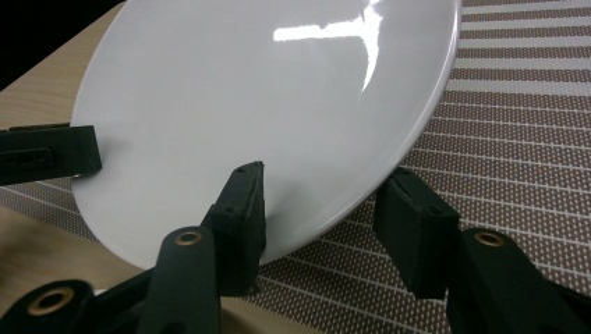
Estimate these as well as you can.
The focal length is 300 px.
farther one between point (287, 188) and point (46, 198)	point (46, 198)
farther item, point (326, 153) vs point (488, 86)	point (488, 86)
point (418, 50) z distance from camera	9 cm
